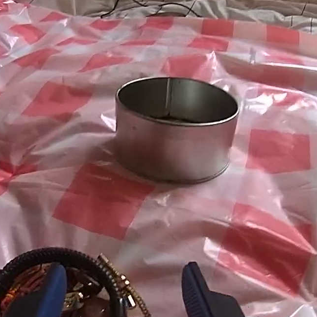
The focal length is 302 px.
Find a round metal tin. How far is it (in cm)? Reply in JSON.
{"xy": [177, 136], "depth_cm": 19.7}
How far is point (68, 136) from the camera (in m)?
0.27
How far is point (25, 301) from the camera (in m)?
0.09
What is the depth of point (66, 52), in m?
0.40
